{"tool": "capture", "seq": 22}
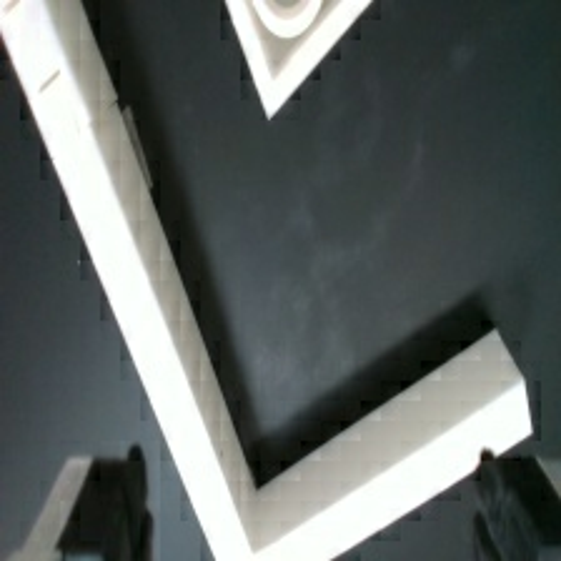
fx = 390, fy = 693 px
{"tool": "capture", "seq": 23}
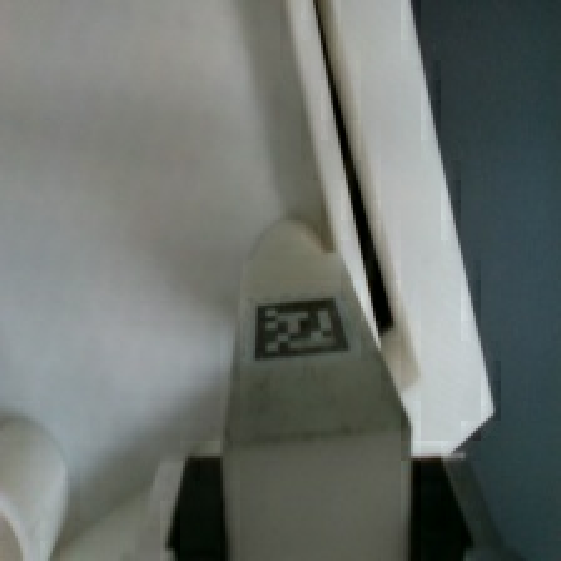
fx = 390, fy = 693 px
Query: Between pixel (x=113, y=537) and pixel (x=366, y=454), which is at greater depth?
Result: pixel (x=113, y=537)
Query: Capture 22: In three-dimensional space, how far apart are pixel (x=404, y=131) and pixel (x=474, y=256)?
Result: 5.6 cm
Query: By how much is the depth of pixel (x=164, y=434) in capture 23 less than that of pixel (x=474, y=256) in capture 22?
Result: 5.4 cm
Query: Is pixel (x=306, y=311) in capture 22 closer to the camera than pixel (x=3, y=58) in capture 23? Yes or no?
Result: no
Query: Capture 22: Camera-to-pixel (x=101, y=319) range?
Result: 21.8 cm
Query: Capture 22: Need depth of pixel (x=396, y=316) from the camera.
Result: 21.9 cm
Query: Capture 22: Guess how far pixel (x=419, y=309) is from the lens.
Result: 21.8 cm
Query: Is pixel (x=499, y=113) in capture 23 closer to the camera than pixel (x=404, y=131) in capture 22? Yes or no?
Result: yes
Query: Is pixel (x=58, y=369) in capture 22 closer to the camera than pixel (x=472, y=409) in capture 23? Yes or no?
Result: no
